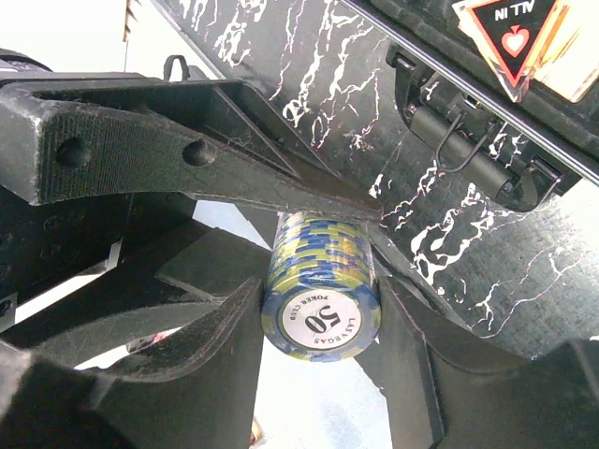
Q: Depth comparison between the spot at (330, 307) and the spot at (507, 189): which is farther?
A: The spot at (507, 189).
Q: Is the spot at (350, 269) more in the foreground than the spot at (52, 84)? Answer yes or no.
A: No.
Q: Out of the spot at (305, 344) and the spot at (161, 227), which one is the farther away?
A: The spot at (161, 227).
Q: What's the distance to the spot at (441, 282) from the camera position?
A: About 13.7 inches.
